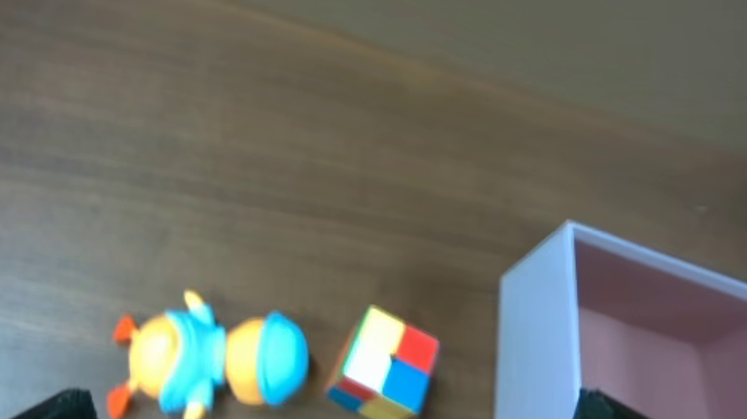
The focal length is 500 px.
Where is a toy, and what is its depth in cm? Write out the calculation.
Position in the image: (187, 358)
Endpoints: (129, 354), (306, 366)
Size in the image = √((306 − 129)² + (366 − 354)²) = 177 px
Actual size ≈ 10.2 cm
Depth = focal length × actual size / size in the image = 500 × 10.2 / 177 = 28.8 cm
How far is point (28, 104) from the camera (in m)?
0.398
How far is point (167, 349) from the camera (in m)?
0.277
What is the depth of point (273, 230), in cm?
39.1
